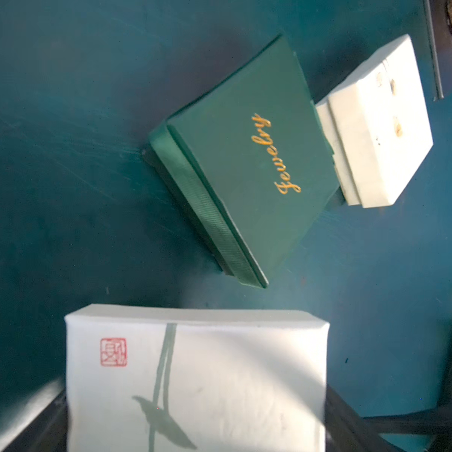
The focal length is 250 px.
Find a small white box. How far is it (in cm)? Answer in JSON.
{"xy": [181, 379], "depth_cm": 7.8}
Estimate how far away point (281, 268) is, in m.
0.179
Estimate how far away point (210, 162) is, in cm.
10.3
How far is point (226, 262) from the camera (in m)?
0.132
